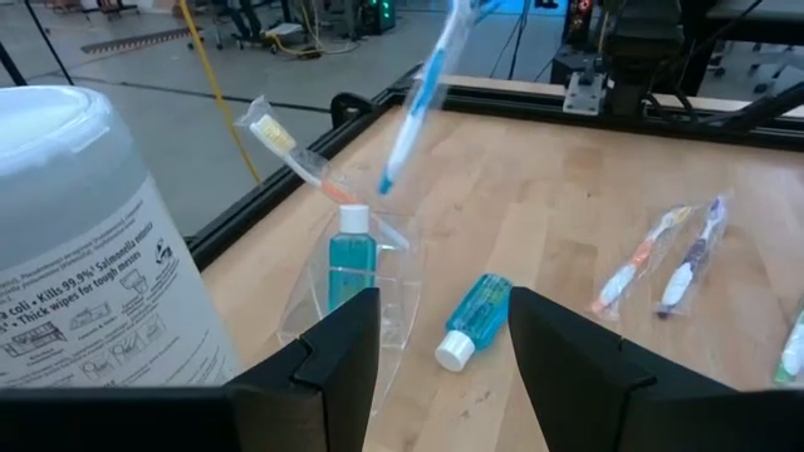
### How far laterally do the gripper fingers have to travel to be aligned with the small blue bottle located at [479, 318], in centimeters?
4.5 centimeters to the right

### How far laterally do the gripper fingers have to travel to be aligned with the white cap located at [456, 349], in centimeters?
2.5 centimeters to the right

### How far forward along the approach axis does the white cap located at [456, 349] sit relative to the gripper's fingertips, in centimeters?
approximately 14.3 centimeters

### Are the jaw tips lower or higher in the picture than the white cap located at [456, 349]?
higher

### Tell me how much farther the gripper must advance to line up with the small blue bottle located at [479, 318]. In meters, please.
approximately 0.169 meters

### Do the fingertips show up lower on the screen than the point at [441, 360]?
no

